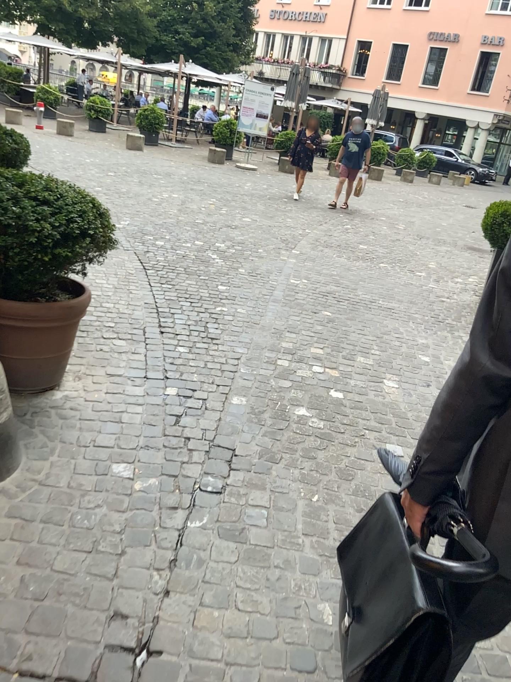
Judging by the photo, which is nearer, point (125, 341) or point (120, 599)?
point (120, 599)

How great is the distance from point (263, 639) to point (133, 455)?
100cm

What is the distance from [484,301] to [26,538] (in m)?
1.61

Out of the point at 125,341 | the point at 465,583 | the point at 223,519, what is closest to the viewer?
the point at 465,583

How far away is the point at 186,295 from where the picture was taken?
182 inches

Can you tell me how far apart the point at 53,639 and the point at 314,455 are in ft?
4.55

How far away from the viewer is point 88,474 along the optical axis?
87.0 inches

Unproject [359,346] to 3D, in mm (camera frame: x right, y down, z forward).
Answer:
(756, 92, 4125)

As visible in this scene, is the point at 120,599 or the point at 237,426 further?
the point at 237,426

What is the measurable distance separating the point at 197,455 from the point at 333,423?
31.5 inches

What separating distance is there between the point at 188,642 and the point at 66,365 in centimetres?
180

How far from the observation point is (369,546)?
1141mm

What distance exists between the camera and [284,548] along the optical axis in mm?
1996

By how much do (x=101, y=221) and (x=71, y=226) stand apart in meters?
0.21

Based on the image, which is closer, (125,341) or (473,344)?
(473,344)

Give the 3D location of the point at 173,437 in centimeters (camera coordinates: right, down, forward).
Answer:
(-37, 47, 259)

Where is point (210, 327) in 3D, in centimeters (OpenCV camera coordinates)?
(-31, -4, 402)

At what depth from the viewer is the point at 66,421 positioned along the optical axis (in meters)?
2.53

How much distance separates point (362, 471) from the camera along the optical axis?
2539 mm

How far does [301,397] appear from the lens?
10.4 ft

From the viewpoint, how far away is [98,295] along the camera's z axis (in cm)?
427

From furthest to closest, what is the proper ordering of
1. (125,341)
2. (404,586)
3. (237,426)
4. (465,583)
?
(125,341) > (237,426) > (404,586) > (465,583)

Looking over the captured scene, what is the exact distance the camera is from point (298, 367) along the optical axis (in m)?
3.58
